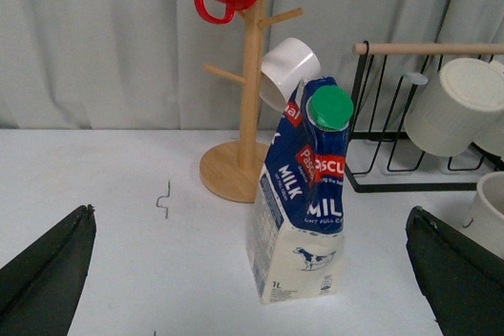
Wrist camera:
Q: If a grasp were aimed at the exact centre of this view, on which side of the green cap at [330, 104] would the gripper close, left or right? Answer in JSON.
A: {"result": "left"}
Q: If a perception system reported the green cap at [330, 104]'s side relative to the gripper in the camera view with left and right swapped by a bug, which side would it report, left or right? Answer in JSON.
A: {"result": "left"}
